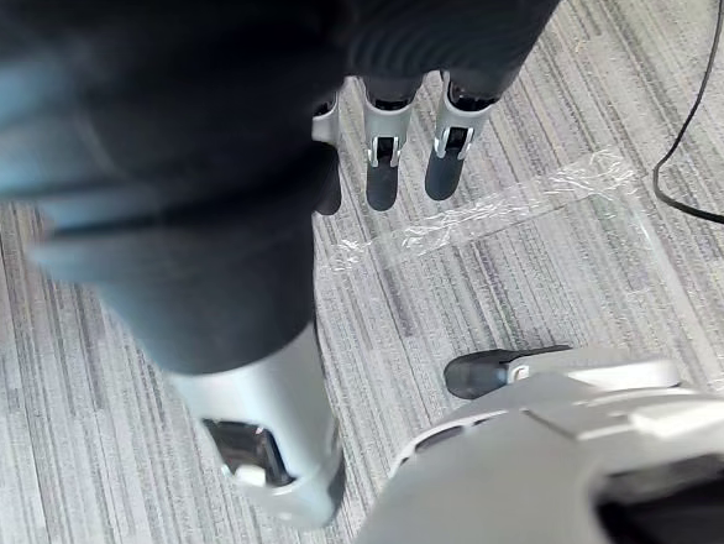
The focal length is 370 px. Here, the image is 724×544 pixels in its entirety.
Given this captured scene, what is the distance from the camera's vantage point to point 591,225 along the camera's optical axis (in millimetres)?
543

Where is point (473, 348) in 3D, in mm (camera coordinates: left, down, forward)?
(-162, 112, 554)

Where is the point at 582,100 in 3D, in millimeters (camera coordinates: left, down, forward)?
(-314, -244, 570)

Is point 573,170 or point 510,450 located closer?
point 510,450

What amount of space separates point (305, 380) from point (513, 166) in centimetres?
59.4

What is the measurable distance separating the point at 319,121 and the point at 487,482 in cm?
14.6

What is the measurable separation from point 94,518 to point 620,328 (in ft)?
3.18

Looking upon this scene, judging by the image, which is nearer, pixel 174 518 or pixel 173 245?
pixel 173 245

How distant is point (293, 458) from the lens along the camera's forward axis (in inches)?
2.35

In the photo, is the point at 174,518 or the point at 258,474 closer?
the point at 258,474

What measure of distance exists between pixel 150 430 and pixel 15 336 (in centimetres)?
43.4

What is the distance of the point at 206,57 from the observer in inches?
1.59

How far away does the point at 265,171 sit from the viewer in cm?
4.8

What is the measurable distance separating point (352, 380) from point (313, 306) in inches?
21.65

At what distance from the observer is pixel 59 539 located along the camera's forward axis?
690 mm

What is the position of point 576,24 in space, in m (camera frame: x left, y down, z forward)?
(-0.313, -0.363, 0.588)

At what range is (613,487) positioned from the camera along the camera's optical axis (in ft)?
0.36

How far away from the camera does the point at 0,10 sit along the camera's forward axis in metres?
0.03

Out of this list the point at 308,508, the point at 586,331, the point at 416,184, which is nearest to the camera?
the point at 308,508

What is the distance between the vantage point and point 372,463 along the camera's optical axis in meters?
0.56

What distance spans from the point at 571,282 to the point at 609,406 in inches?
16.87

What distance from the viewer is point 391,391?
0.57 meters

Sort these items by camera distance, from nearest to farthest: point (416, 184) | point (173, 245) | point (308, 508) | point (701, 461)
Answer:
1. point (173, 245)
2. point (308, 508)
3. point (701, 461)
4. point (416, 184)
